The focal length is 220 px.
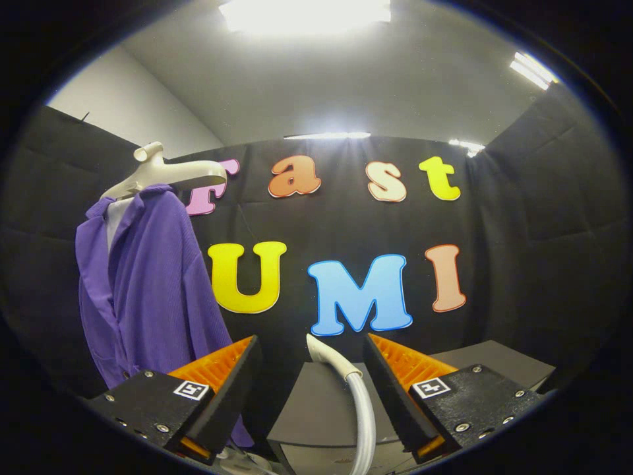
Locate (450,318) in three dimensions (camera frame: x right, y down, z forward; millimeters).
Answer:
(494, 332, 628)

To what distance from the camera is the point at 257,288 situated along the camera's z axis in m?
0.741

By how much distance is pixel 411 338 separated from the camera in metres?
0.621

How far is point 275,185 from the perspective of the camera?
887mm

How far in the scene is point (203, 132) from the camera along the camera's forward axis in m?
2.189

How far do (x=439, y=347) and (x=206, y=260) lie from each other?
96.8 centimetres

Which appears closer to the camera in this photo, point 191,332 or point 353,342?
point 191,332

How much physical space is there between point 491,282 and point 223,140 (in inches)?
131.98

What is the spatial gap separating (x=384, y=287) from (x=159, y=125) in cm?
236.8

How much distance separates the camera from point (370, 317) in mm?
665

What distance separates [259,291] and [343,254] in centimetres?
33.6

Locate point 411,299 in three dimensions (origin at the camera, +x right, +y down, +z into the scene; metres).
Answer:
(0.331, 0.241, 0.668)

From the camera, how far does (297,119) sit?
2.295 meters

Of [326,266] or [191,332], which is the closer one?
[191,332]

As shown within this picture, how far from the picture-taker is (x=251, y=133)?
2.536m

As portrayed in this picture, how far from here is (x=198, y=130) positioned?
207.4cm

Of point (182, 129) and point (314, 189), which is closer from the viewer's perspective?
point (314, 189)

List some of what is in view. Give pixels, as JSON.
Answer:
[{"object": "pale hanger", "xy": [173, 173]}]
